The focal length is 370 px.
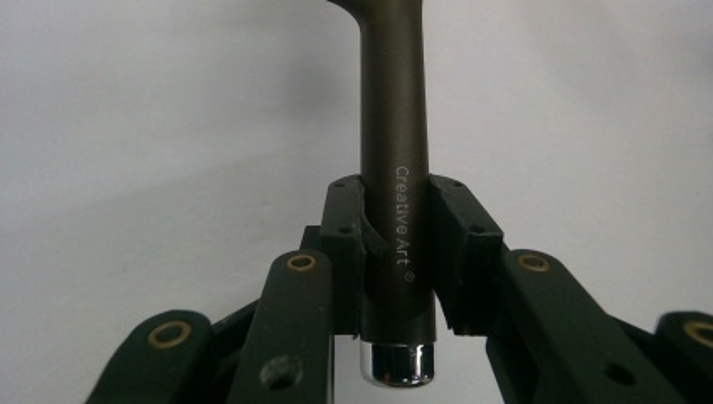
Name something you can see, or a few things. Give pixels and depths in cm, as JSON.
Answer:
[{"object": "shiny metal cap", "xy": [401, 364], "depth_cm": 8.0}]

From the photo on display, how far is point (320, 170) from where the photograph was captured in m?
0.158

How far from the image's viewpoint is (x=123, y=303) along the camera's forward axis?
0.118 m

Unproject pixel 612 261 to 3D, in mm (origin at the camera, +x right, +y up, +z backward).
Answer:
(145, -34, -204)

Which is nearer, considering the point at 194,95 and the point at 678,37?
the point at 194,95

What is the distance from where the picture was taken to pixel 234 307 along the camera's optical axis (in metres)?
0.129

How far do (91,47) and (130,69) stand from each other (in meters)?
0.015

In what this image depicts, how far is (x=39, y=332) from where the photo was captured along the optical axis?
108 millimetres

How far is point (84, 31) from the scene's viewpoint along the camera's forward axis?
0.458ft

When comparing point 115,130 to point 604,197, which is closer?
point 115,130

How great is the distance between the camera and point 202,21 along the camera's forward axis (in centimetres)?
16.0

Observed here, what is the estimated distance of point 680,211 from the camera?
241mm

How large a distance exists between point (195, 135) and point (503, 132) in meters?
0.159

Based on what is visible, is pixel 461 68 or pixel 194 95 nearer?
pixel 194 95

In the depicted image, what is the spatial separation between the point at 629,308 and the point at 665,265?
4.8 cm

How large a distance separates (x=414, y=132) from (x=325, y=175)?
0.073 m

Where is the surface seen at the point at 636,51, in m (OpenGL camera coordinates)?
(0.221, 0.119, -0.287)

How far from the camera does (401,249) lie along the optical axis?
8.5 centimetres
